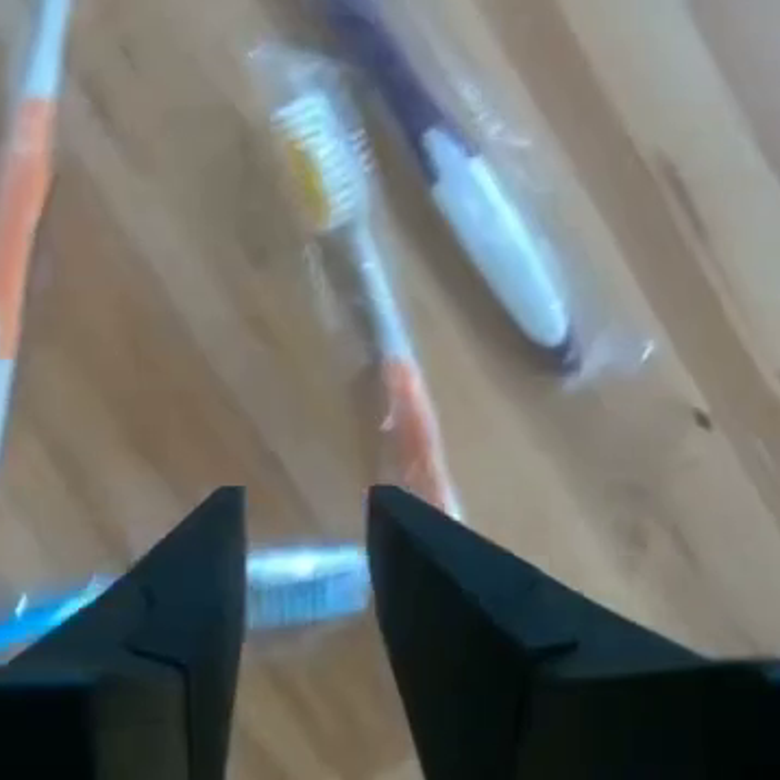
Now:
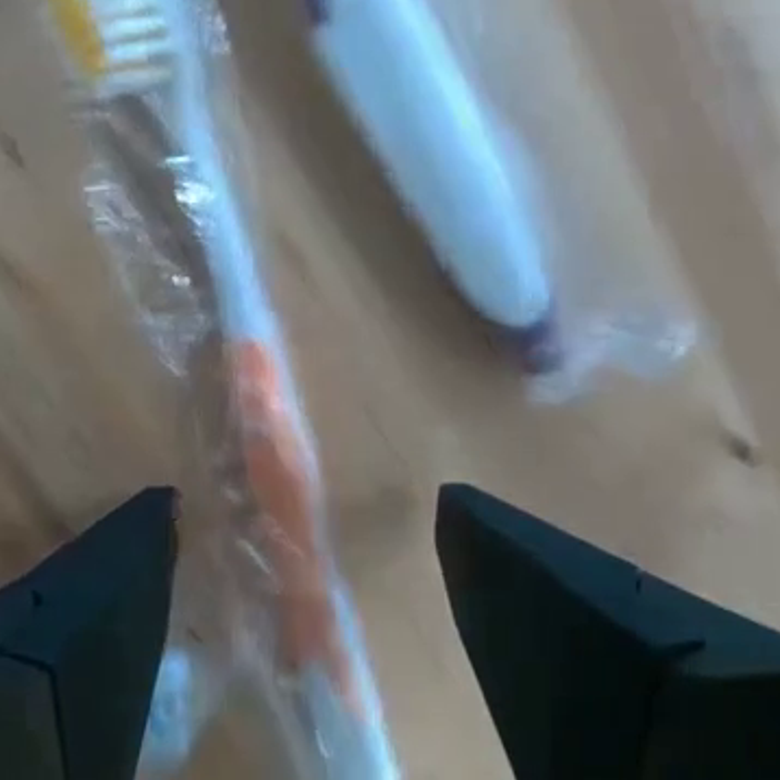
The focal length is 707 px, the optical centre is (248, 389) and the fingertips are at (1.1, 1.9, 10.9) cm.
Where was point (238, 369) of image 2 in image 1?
[392, 375]
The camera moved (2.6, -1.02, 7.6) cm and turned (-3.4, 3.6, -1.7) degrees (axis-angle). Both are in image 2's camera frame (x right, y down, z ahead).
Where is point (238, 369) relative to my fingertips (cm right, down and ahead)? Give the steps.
In image 1: (392, 375)
Lens distortion: small
Corrected for the turn = (392, 375) rotated by (3.4, -3.6, 1.7) degrees = (348, 337)
Parallax in x = 348 - 238 = 110 px
Pixels from centre = 348 - 248 = 100 px
Depth = (focal length · move right - pixels from centre · move ahead) / parallax = (707 · 2.6 - 100 · 7.6) / 110 = (1838.2 - 760) / 110 = 1078.2 / 110 = 9.8 cm
Right of the camera = (x - centre x) · depth / focal length = (238 - 248) · 9.8 / 707 = -0.1 cm
Down from the camera = (y - centre y) · depth / focal length = (369 - 389) · 9.8 / 707 = -0.3 cm
From the fingertips = (right, down, depth) - fingertips = (-0.1, -0.3, 9.8) - (1.1, 1.9, 10.9) = (-1.2, -2.2, -1.1) cm
Between the fingers? no
